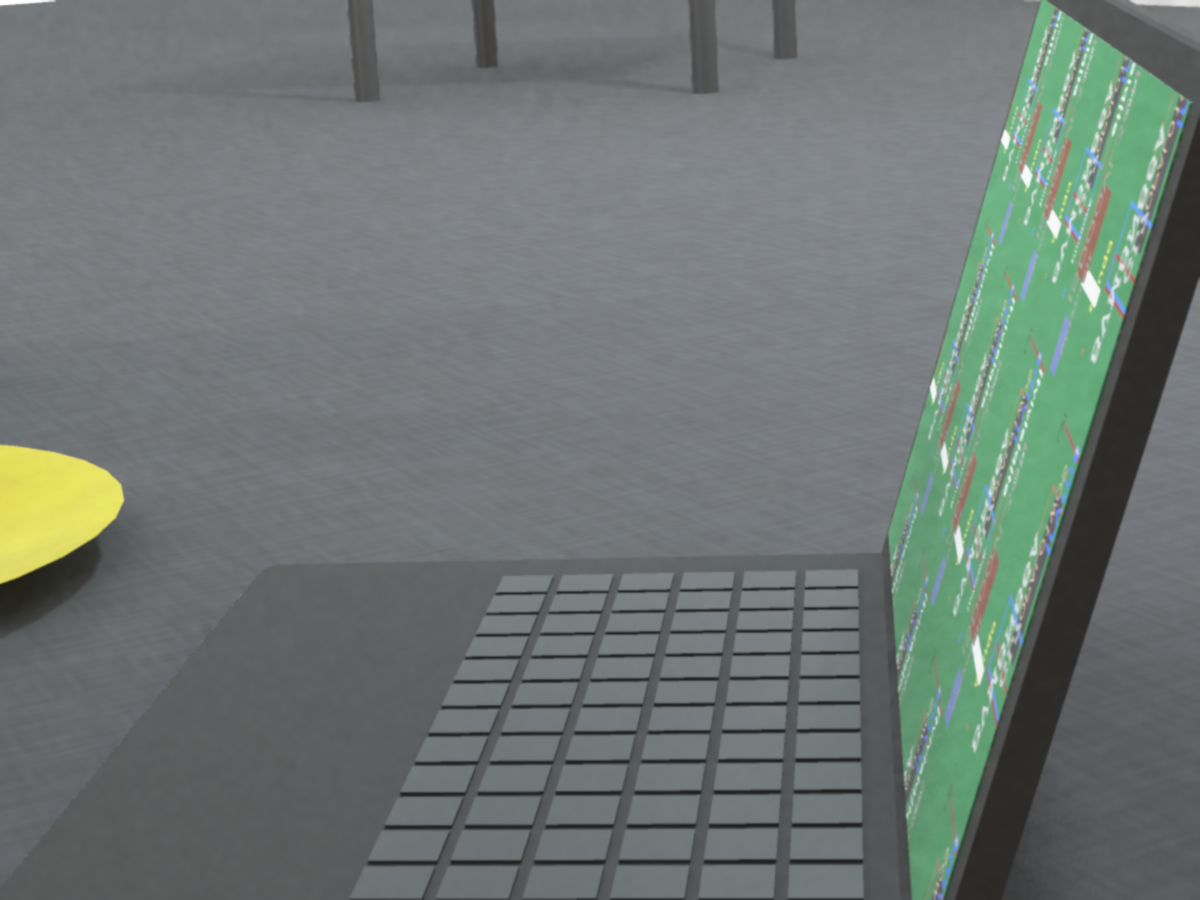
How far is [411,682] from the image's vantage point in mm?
611

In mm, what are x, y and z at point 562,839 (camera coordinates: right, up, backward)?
(-9, -89, -504)

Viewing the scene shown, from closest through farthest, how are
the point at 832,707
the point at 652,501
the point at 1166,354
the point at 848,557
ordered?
the point at 1166,354 → the point at 832,707 → the point at 848,557 → the point at 652,501

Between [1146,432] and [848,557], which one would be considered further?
[848,557]

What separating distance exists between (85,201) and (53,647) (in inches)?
42.72

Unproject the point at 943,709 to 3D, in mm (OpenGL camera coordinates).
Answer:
(74, -56, -473)

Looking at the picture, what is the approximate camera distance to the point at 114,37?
3.77 m

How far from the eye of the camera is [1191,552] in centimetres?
72.3

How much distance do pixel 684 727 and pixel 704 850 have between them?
2.82 inches

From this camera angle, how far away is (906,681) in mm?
549

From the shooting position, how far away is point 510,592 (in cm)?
68.0

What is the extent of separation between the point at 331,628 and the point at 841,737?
0.581 feet

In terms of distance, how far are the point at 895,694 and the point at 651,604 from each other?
11.1 centimetres

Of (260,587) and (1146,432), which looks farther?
(260,587)

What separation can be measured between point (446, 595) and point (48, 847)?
0.19 meters

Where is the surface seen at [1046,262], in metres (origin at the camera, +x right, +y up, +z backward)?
(0.099, 0.042, -0.492)

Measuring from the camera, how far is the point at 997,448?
49.4cm

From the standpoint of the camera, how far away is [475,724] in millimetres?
575

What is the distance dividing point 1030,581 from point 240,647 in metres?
0.31

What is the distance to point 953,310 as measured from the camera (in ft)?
2.19

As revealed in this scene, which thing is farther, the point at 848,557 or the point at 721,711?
the point at 848,557

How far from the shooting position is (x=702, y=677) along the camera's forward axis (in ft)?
1.97

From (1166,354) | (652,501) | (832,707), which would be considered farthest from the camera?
(652,501)
